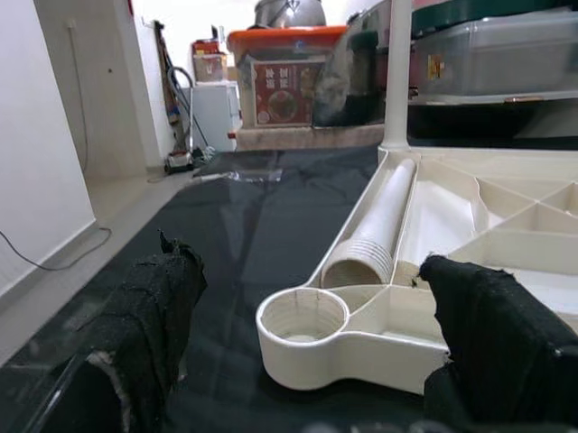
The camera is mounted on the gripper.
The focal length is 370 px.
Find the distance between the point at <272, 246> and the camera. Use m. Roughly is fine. 0.38 m.
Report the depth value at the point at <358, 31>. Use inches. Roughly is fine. 43 in.
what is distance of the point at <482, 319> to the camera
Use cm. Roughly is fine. 8 cm.
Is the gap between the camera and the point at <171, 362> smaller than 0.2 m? Yes.
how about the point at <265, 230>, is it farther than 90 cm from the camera No.
